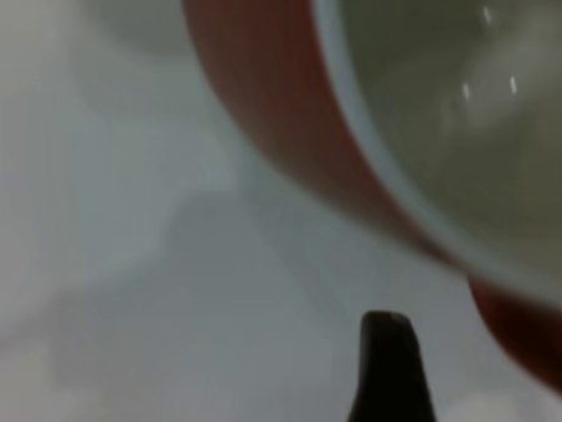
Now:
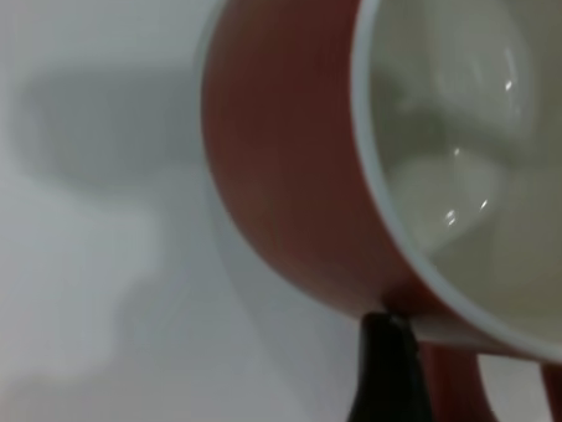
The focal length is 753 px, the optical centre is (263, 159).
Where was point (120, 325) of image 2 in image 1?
out of view
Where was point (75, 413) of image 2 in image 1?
out of view
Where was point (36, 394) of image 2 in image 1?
out of view
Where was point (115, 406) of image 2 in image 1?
out of view
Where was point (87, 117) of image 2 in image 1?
out of view
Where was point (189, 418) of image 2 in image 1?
out of view
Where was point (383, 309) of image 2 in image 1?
on the gripper
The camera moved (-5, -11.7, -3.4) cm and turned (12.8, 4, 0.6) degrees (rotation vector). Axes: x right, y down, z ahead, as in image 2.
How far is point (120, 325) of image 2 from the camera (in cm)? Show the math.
Match in image 1: out of view, so can't triangulate
Depth by eye ~ 17.5 cm
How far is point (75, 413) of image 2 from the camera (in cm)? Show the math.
Match in image 1: out of view, so can't triangulate
Depth by eye ~ 17.3 cm
